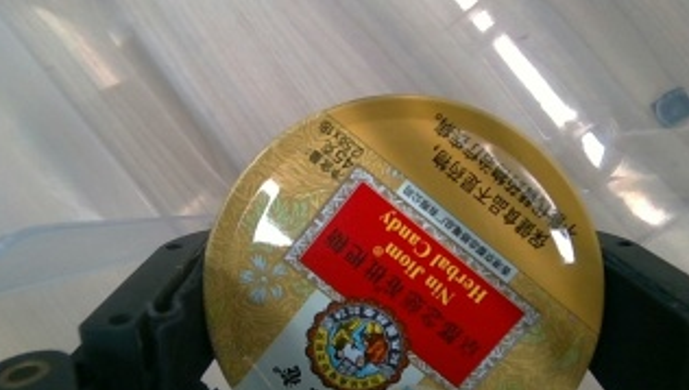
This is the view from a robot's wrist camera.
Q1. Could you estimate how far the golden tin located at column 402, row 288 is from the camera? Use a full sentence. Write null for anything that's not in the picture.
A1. The estimated depth of the golden tin located at column 402, row 288 from the camera is 7.1cm.

